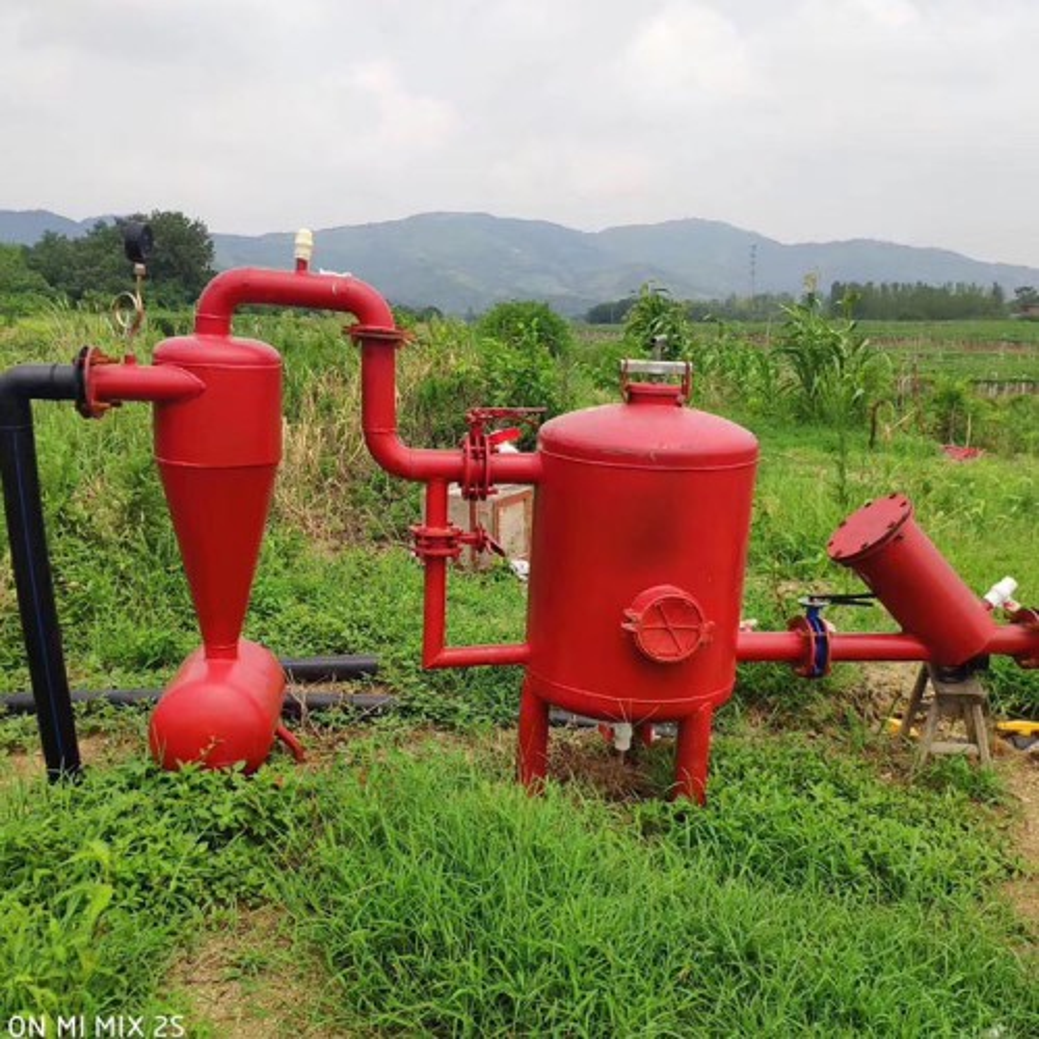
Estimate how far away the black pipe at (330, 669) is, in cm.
386.9
